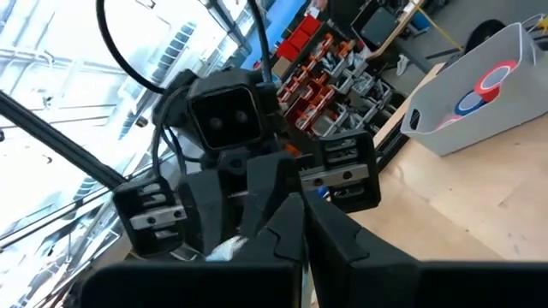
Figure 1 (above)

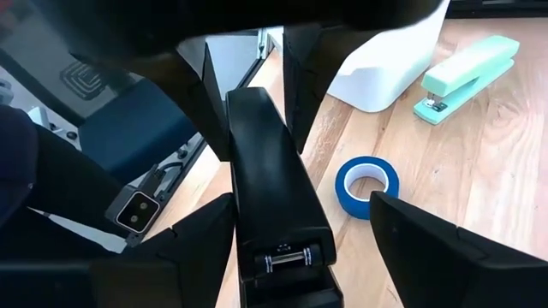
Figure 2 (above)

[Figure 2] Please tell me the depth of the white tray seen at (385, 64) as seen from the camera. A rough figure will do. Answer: 1 foot.
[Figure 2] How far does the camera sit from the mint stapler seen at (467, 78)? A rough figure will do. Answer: The mint stapler seen at (467, 78) sits about 1 foot away.
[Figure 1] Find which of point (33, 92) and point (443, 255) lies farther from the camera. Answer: Point (33, 92).
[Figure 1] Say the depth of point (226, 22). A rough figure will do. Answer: It's about 14 feet away.
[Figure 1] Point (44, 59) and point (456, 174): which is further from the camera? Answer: Point (44, 59) sits farther back.
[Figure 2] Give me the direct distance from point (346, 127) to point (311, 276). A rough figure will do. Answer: Around 1 foot, point to point.
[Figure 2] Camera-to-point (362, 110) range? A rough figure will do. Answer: Maybe 1 foot.
